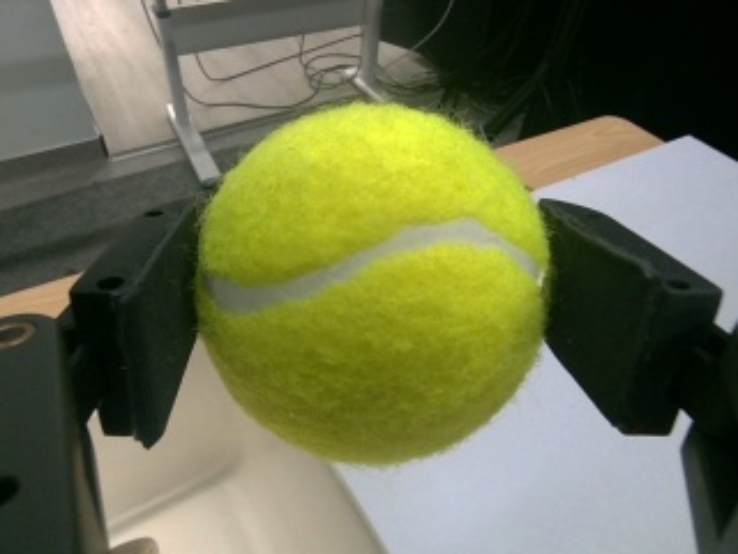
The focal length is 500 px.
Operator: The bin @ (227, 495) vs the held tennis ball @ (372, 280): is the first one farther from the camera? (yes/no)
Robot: yes
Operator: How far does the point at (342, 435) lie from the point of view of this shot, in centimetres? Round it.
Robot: 7 centimetres
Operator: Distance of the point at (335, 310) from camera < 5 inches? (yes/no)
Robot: yes
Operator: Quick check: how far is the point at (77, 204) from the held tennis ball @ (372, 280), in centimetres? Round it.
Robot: 168 centimetres
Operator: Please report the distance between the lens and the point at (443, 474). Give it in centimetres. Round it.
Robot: 31 centimetres
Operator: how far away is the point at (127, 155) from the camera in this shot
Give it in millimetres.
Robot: 1665 millimetres
